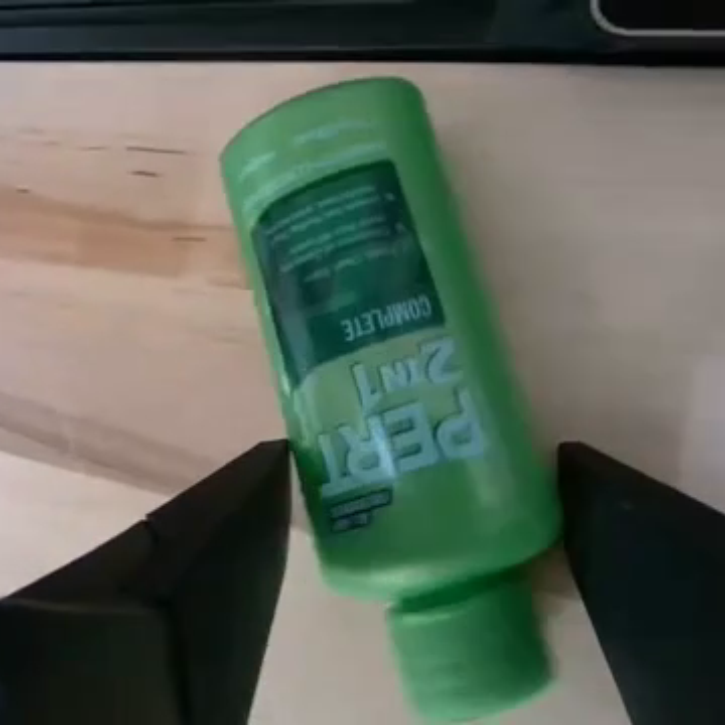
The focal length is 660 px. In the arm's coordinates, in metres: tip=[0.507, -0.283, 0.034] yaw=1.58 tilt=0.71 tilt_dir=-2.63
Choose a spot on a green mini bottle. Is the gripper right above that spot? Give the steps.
Green mini bottle: at (381, 345)
Where the gripper would land: (434, 482)
Gap right in the picture ≈ 0.002 m
Gap up in the picture ≈ 0.016 m
Picture right, in the arm's axes = (cos(yaw), sin(yaw)) = (cos(1.58), sin(1.58)) = (-0.009, 1.000)
Picture up, in the arm's axes = (-sin(yaw), cos(yaw)) = (-1.000, -0.009)
Move = gap right × picture right + gap up × picture up = 0.002 × (-0.009, 1.000) + 0.016 × (-1.000, -0.009) = (-0.016, 0.002) m
Goal = tip + move = (0.507, -0.283) + (-0.016, 0.002) = (0.491, -0.281) m
Distance to move = √((-0.016)² + 0.002²) = 0.016 m
Lined up (within 0.02 m)? 0.016 < 0.02, so yes
